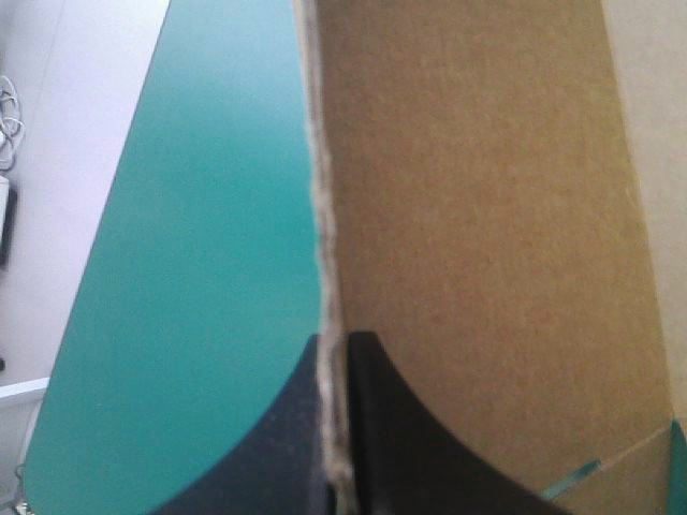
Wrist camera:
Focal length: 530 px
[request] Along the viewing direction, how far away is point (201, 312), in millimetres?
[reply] 446
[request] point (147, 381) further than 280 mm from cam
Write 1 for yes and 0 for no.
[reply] 1
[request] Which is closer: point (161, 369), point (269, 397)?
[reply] point (269, 397)
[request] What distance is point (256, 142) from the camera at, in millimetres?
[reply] 418
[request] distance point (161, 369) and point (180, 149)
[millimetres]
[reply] 195
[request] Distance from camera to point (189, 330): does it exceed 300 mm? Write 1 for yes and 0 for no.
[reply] 1
